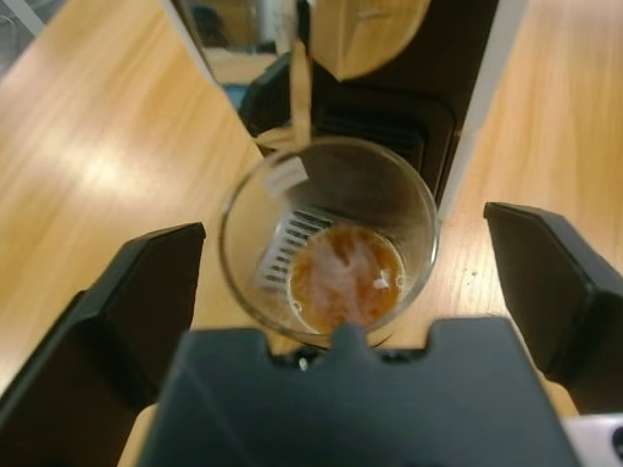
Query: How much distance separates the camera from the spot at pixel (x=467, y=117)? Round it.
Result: Roughly 4 in.
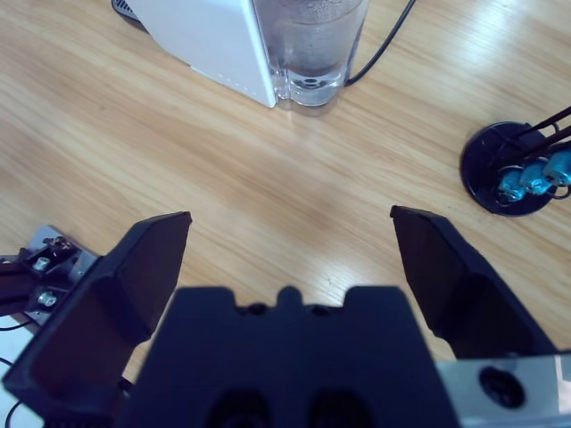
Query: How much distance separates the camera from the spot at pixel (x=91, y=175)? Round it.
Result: Roughly 13 in.
